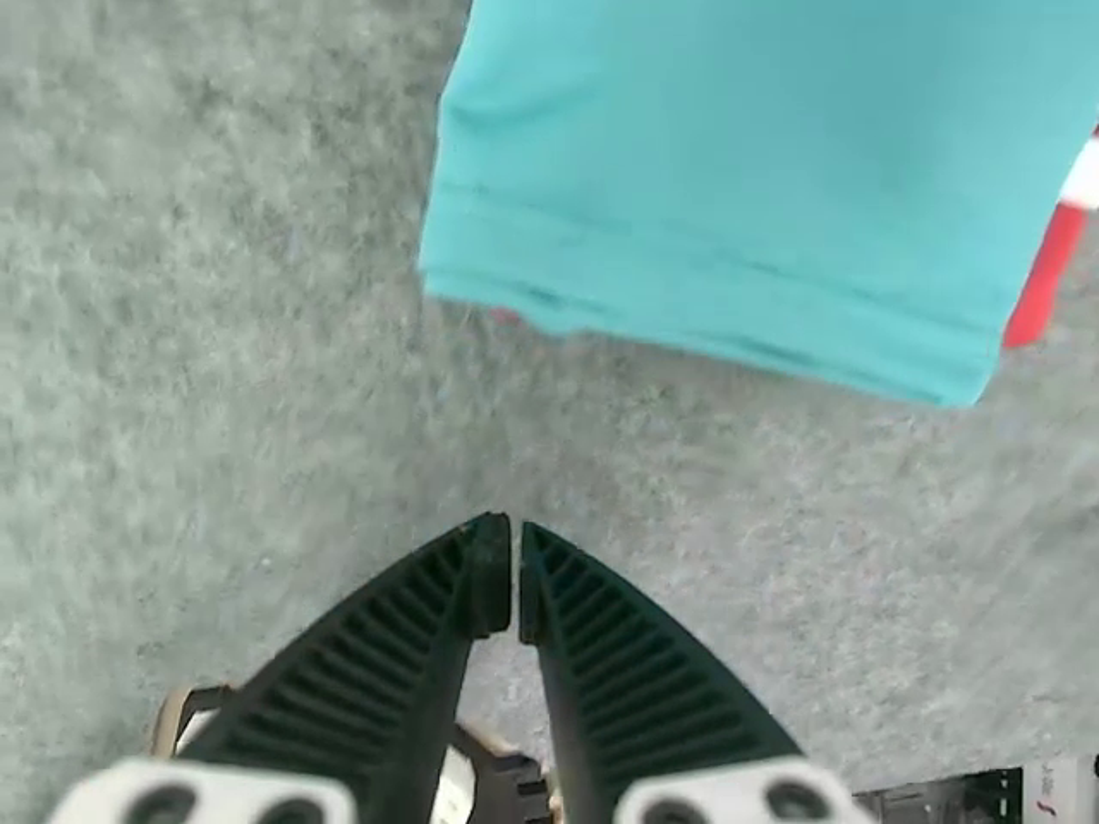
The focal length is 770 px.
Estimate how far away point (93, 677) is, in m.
0.264
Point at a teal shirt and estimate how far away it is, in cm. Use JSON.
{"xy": [737, 174], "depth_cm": 17.3}
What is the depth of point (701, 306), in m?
0.181
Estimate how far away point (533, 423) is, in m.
0.235
